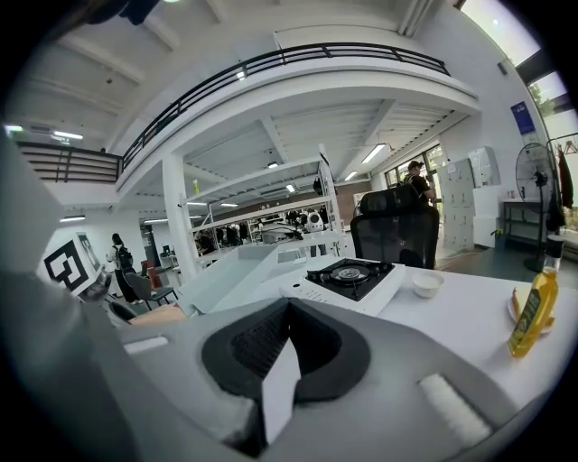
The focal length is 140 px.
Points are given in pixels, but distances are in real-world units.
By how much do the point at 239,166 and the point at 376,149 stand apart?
332.9cm

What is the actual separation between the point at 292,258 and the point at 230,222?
4.726 feet

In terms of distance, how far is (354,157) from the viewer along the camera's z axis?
342.9 cm

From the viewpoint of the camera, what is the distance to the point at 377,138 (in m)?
2.655

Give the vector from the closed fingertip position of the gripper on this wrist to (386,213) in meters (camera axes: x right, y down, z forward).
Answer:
(0.571, -0.161, 0.597)

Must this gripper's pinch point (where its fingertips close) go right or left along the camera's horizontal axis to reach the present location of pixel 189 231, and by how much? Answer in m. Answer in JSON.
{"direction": "left", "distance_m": 1.409}

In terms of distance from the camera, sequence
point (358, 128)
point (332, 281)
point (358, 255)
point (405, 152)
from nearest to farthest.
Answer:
point (332, 281) < point (358, 255) < point (358, 128) < point (405, 152)

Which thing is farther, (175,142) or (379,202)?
(175,142)

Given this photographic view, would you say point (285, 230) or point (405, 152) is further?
point (405, 152)

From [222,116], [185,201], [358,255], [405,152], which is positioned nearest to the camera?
[358,255]

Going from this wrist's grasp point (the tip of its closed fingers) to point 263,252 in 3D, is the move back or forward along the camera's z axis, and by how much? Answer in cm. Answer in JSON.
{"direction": "forward", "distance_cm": 24.4}

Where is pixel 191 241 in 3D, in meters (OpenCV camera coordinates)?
(-1.407, 0.138, 1.718)

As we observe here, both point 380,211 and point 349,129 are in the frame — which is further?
point 349,129

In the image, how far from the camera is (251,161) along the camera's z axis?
3032 millimetres

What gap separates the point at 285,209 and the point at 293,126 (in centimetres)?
177.2

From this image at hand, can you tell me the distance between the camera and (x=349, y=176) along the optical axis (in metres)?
4.336

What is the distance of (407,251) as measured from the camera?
1.962ft

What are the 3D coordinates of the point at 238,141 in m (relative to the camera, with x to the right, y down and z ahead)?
(-0.929, -1.651, 2.138)

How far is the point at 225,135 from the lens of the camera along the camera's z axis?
6.146 feet

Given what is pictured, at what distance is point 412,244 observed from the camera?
583 mm

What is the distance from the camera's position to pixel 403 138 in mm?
2628

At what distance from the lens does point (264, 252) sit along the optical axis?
35.0 centimetres

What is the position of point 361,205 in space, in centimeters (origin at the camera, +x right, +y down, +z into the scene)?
(45.4, -16.8, 80.1)

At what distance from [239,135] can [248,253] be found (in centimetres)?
246.9

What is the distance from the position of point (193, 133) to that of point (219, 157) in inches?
47.46

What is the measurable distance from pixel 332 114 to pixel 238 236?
262.0 cm

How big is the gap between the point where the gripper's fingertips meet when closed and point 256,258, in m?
0.267
